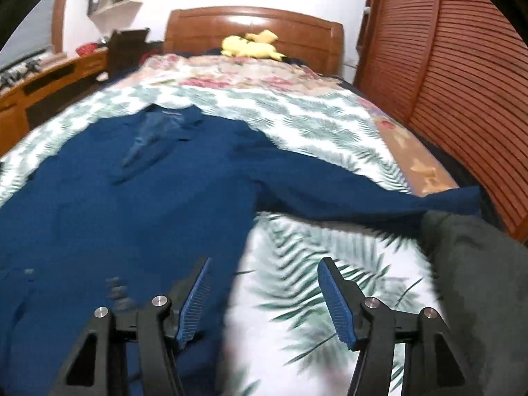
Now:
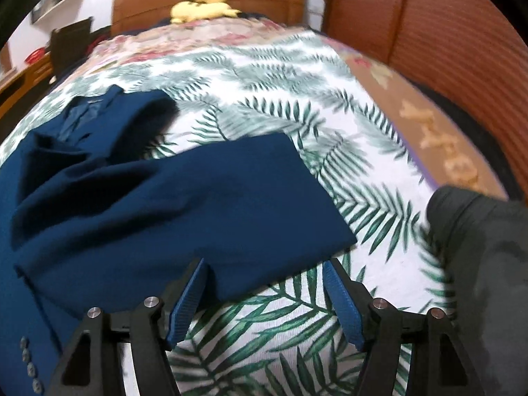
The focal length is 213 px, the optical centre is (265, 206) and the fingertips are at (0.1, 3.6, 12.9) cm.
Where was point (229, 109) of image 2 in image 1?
[295, 151]
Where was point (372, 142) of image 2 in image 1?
[388, 186]
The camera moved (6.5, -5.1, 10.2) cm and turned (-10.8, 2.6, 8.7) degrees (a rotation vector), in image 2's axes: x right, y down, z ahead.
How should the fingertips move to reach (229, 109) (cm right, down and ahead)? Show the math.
Same point in image 1: (295, 151)
Lens distortion: too large to triangulate
Estimated depth ≈ 25.6 cm
Right of the camera ≈ -4.8 cm
Down from the camera ≈ -12.7 cm
From the fingertips = (right, down, depth) - fingertips = (-4.8, -12.7, 25.6) - (0.1, 3.6, 12.9) = (-4.9, -16.3, 12.7) cm
Between the fingers? no
